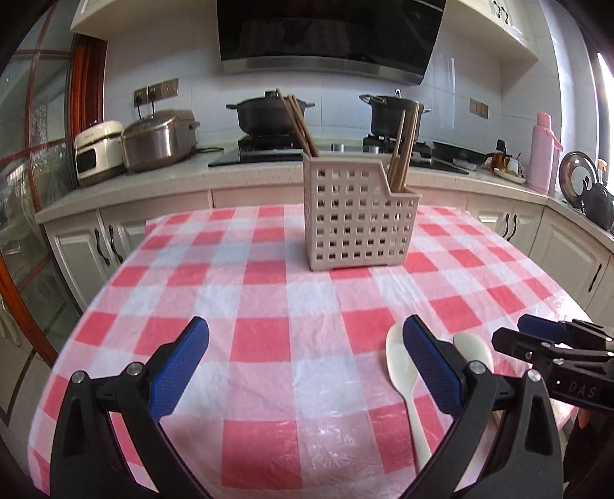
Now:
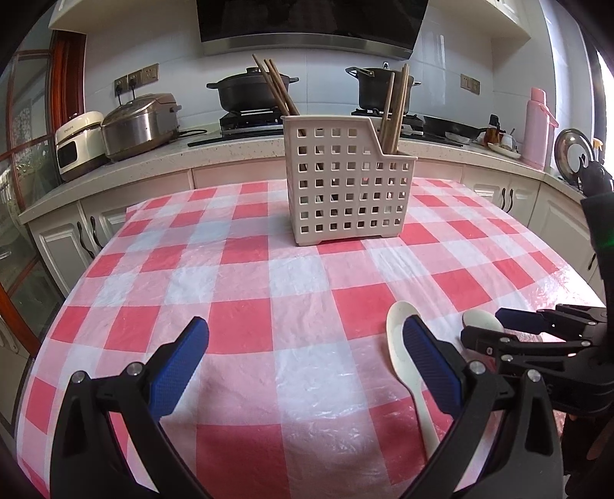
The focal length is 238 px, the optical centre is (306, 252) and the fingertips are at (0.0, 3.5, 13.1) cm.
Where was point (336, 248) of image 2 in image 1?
[346, 274]
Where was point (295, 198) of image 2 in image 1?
[312, 229]
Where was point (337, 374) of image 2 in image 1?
[344, 382]
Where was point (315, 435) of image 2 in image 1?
[324, 429]
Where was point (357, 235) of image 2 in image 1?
[365, 264]
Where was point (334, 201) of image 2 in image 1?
[346, 233]
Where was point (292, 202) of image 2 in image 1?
[308, 232]
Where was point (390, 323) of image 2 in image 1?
[389, 341]
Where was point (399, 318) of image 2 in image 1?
[397, 337]
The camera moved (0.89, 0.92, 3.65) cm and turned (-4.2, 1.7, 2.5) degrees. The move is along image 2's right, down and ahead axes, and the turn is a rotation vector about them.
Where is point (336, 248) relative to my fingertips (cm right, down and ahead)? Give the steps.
In image 1: (346, 274)
Lens distortion: small
With the camera's turn undone = (346, 274) rotated by (4.2, -1.7, -2.5) degrees = (339, 255)
Parallax in y = 255 − 248 = 7 px, too small to triangulate
Depth by eye ≈ 27.7 cm
Right of the camera = (x − centre x) × depth / focal length = (336 − 306) × 27.7 / 238 = 3.5 cm
Down from the camera = (y − centre y) × depth / focal length = (248 − 252) × 27.7 / 238 = -0.5 cm
Offset = (right, down, depth) − fingertips = (3.5, -0.5, 27.7) − (0.0, 3.5, 13.1) = (3.5, -4.0, 14.6) cm
Is that point where the fingertips would close? no
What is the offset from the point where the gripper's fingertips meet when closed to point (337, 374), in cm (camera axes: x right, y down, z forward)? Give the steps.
In image 1: (344, 382)
Lens distortion: too large to triangulate
Depth by eye ≈ 14.7 cm
Right of the camera ≈ 2.2 cm
Down from the camera ≈ 8.4 cm
Offset = (right, down, depth) − fingertips = (2.2, 8.4, 14.7) − (0.0, 3.5, 13.1) = (2.2, 4.9, 1.6) cm
Is that point where the fingertips would close? no
